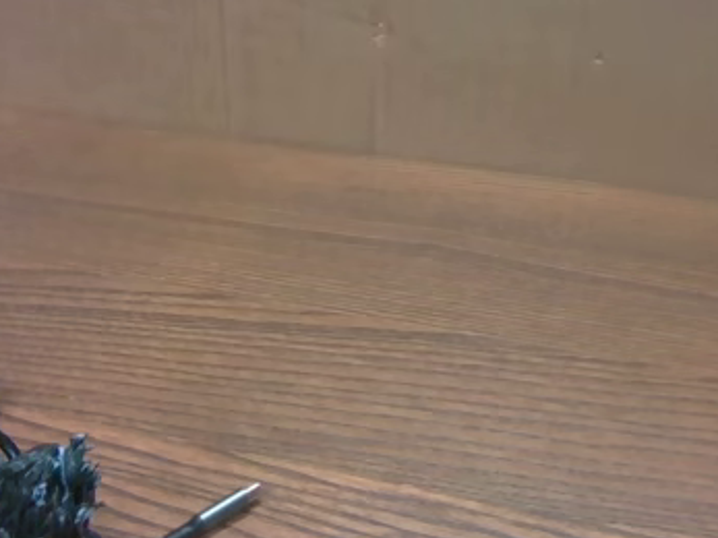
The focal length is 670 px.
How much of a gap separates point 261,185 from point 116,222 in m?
0.120

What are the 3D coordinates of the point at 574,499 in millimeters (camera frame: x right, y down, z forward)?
(99, 105, 304)

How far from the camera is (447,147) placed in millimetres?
620

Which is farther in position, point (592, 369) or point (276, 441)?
point (592, 369)

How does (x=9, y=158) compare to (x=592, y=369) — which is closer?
(x=592, y=369)

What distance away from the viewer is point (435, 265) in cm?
47.4

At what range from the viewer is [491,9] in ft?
1.801

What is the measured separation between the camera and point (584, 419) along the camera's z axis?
0.346 m

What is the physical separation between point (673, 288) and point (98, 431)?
14.34 inches

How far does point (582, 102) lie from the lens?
0.564 meters

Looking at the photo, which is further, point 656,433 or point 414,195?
point 414,195

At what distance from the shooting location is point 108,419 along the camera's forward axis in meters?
0.353

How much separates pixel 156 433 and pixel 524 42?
42.0cm

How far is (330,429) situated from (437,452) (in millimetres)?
55

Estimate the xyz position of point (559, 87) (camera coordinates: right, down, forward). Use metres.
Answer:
(0.175, -0.157, 0.563)

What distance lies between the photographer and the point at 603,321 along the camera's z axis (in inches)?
16.37

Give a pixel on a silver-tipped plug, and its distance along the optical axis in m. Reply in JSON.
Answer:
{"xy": [218, 507], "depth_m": 0.302}

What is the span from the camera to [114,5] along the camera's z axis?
2.125ft
